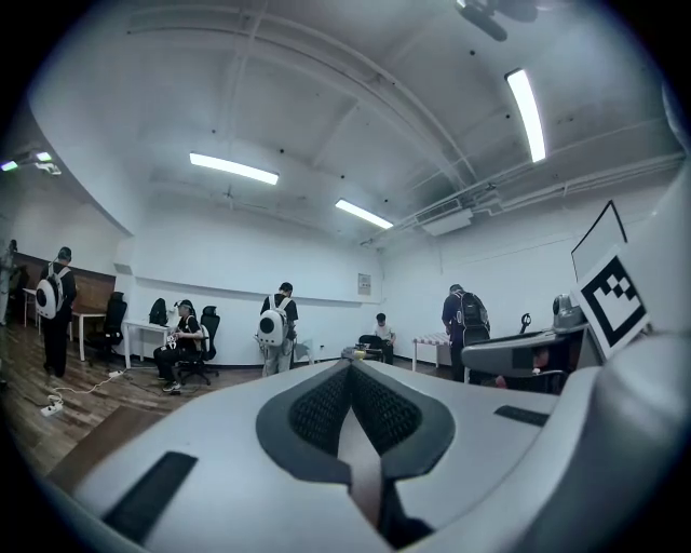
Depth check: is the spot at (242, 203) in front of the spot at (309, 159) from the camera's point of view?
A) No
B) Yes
A) No
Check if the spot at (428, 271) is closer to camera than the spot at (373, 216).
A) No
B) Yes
A) No
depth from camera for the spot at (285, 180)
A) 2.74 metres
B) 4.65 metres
A) 2.74 metres
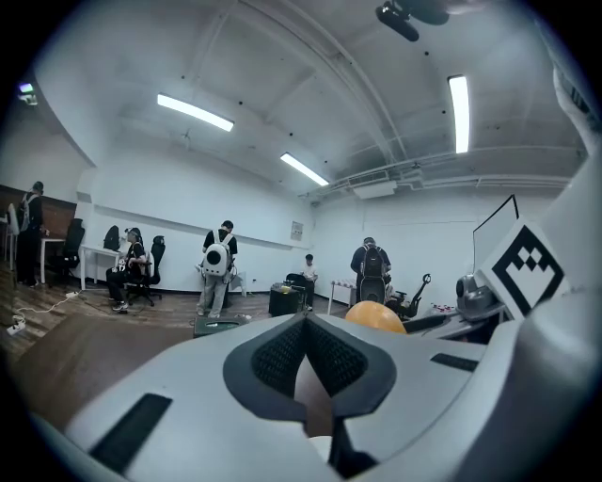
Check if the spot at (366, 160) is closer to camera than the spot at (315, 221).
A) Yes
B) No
A) Yes
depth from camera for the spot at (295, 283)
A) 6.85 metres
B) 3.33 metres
B) 3.33 metres
